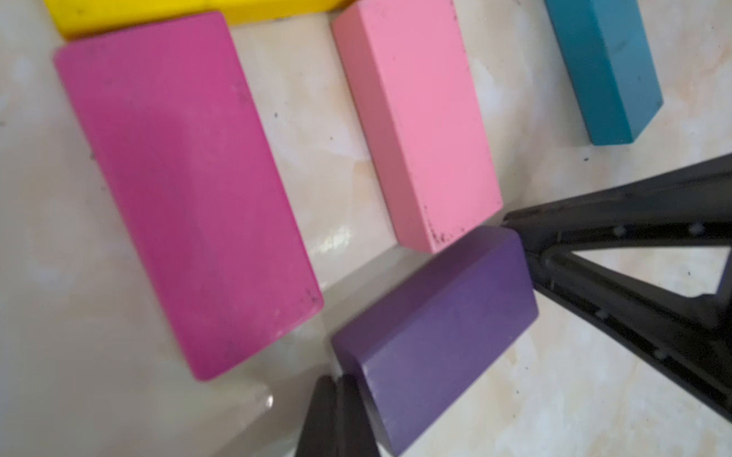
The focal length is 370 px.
Input: Estimate the true distance between the teal block at (587, 5) and point (508, 217). (Unit: centimetres)
Output: About 7.1 cm.
Input: what is distance of the teal block at (587, 5) to the camera
(Unit: centimetres)
Output: About 12.3 cm.
Input: Depth of point (508, 217) from the viewer, in centimetres?
Output: About 12.6 cm.
Input: What depth does the camera see point (147, 206) at, in centimetres?
Output: About 6.0 cm.
Input: How far off is point (214, 274) from whoever took this picture, in centimetres?
Output: About 6.8 cm.
Input: Distance from point (186, 308) to point (418, 187), in centimetres?
Output: About 5.6 cm.
Input: Quick check: how far is point (147, 206) from point (151, 441), in centimetres?
Output: About 4.9 cm.
Input: Point (186, 308) — depth, in centimetres?
Output: About 6.5 cm.
